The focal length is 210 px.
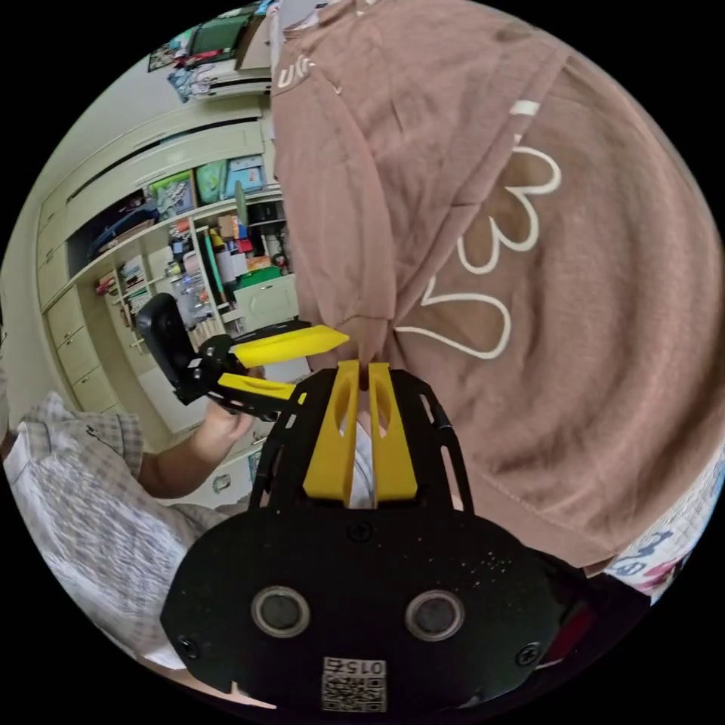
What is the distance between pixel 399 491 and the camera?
0.198 feet

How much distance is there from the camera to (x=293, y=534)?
44 mm

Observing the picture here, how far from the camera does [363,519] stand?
0.048 metres

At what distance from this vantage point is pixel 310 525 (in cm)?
4.6

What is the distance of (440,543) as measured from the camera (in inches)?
1.64

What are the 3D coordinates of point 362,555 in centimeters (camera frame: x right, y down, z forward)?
(0.0, 4.5, 4.0)

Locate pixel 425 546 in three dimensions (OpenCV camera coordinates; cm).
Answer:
(1.5, 4.4, 4.1)

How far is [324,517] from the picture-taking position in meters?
0.048

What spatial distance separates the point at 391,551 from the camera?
41mm

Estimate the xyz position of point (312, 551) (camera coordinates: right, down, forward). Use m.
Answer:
(-0.013, 0.045, 0.040)

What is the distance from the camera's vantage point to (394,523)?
47 mm

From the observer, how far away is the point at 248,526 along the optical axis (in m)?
0.044
